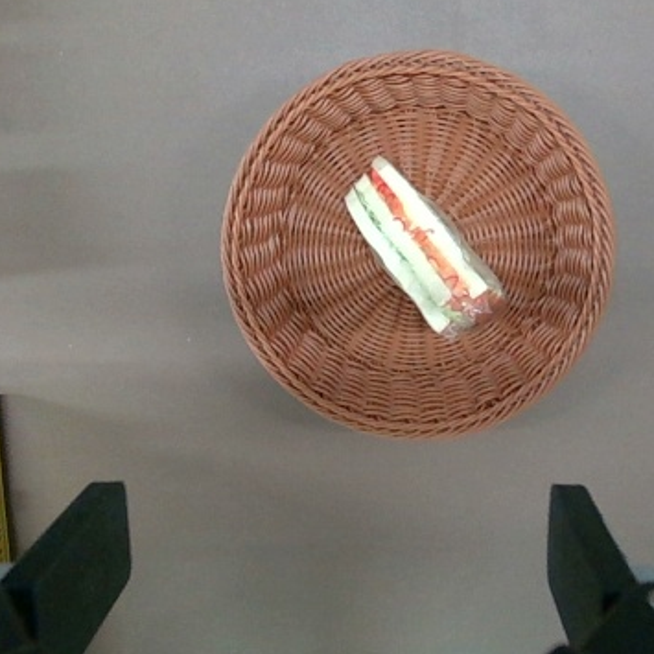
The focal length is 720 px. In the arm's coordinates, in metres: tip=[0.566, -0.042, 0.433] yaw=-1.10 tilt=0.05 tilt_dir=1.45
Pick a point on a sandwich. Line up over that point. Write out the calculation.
Sandwich: at (422, 247)
Going straight down, the gripper lands at: (398, 274)
Offset right in the image ≈ 0.016 m
Offset up in the image ≈ 0.019 m
Image right, in the arm's axes = (cos(yaw), sin(yaw)) = (cos(-1.10), sin(-1.10)) = (0.454, -0.891)
Image up, in the arm's axes = (-sin(yaw), cos(yaw)) = (0.891, 0.454)
Move = offset right · image right + offset up · image up = 0.016 · (0.454, -0.891) + 0.019 · (0.891, 0.454) = (0.024, -0.006) m
New position = tip + move = (0.566, -0.042) + (0.024, -0.006) = (0.590, -0.048) m
Length of the move = √(0.024² + (-0.006)²) = 0.025 m
Lined up to begin with (within 0.02 m)? 0.025 ≥ 0.02, so no
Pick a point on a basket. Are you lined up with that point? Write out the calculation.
Basket: at (284, 310)
Going straight down, the gripper lands at: (398, 274)
Offset right in the image ≈ -0.096 m
Offset up in the image ≈ -0.040 m
Image right, in the arm's axes = (cos(yaw), sin(yaw)) = (cos(-1.10), sin(-1.10)) = (0.454, -0.891)
Image up, in the arm's axes = (-sin(yaw), cos(yaw)) = (0.891, 0.454)
Move = offset right · image right + offset up · image up = -0.096 · (0.454, -0.891) + (-0.040) · (0.891, 0.454) = (-0.079, 0.067) m
New position = tip + move = (0.566, -0.042) + (-0.079, 0.067) = (0.487, 0.025) m
Length of the move = √((-0.079)² + 0.067²) = 0.104 m
Lined up (within 0.02 m)? 0.104 ≥ 0.02, so no
